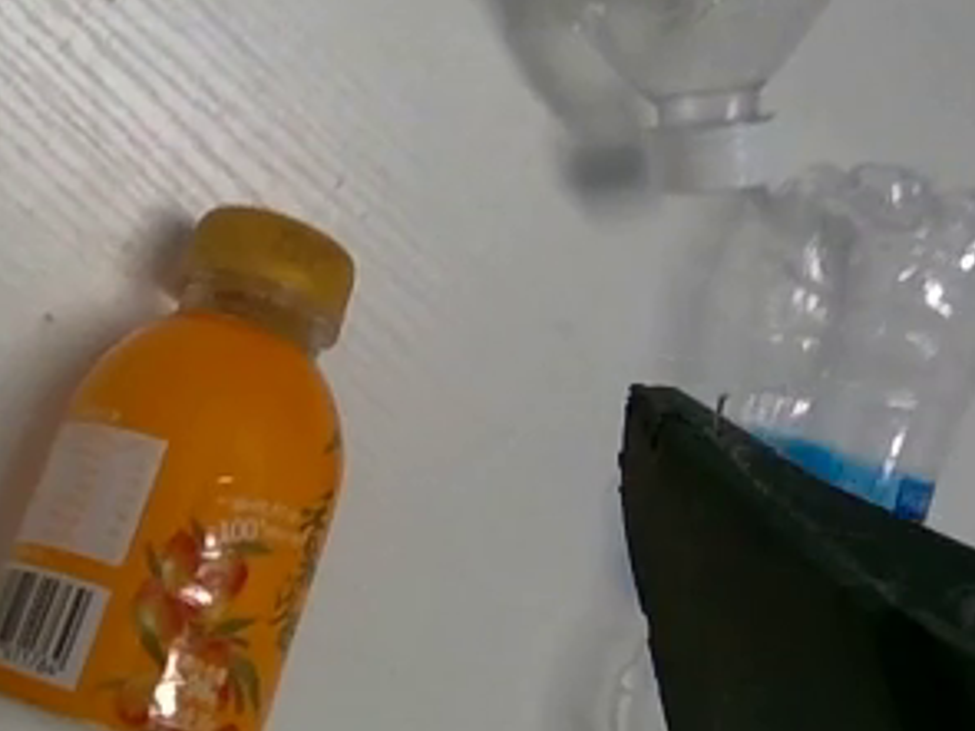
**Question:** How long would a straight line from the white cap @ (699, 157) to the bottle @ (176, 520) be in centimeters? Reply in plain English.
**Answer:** The straight-line distance between the white cap @ (699, 157) and the bottle @ (176, 520) is 16.5 cm.

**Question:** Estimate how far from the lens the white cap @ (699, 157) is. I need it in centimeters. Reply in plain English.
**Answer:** The distance between the lens and the white cap @ (699, 157) is 32.9 cm.

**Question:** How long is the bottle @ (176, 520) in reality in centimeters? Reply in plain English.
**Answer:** The estimate for the length of the bottle @ (176, 520) is 11.3 cm.

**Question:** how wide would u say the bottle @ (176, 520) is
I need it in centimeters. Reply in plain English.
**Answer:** The span of the bottle @ (176, 520) from edge to edge is 5.9 cm.

